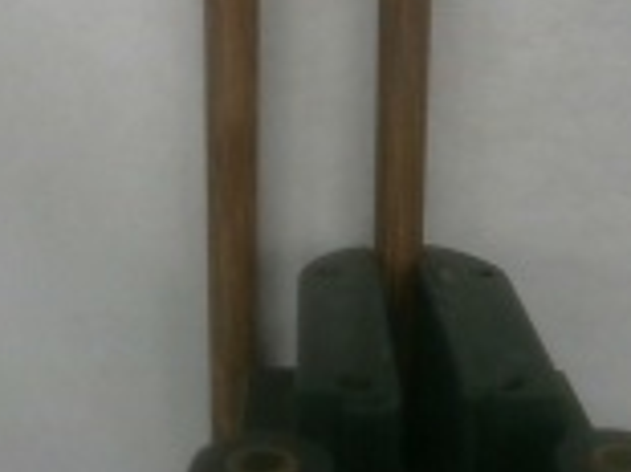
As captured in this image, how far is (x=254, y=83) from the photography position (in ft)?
0.363

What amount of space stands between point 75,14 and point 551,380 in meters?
0.075

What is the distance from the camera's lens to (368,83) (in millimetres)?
111

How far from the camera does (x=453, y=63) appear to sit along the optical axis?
0.111 meters

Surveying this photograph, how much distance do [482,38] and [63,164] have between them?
5.5 cm

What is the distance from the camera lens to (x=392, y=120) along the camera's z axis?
10.9 cm

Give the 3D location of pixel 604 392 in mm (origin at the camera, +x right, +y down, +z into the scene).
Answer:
(37, 20, 112)

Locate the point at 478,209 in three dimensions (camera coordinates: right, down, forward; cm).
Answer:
(2.0, -0.3, 11.2)

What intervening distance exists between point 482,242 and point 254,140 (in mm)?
31

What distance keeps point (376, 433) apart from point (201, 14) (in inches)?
2.48

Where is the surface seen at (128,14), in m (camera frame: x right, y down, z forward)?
(-0.024, -0.028, 0.112)

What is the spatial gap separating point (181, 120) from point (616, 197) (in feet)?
0.182

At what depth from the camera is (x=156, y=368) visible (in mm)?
115

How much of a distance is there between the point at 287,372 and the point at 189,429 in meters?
0.032

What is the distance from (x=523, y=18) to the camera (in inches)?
4.33

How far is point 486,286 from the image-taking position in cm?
8.6

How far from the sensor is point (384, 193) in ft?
0.360

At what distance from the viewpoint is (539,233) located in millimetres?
112
